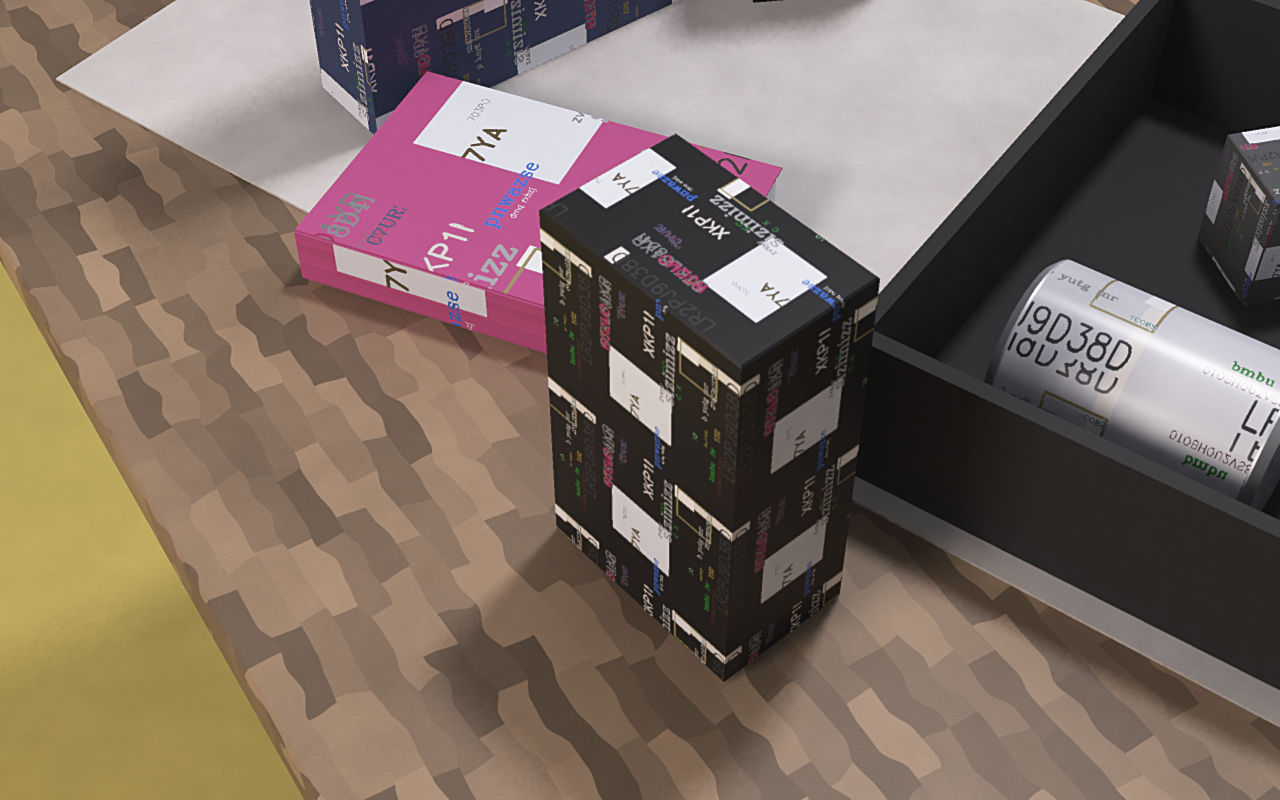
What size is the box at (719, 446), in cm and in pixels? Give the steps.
True size ≈ 19.2 cm
Edges: (704, 154), (732, 675)
Apparent size = sqrt((732 - 704)^2 + (675 - 154)^2) = 522 px
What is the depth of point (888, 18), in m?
0.960
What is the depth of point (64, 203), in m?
0.864
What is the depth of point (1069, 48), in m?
0.942
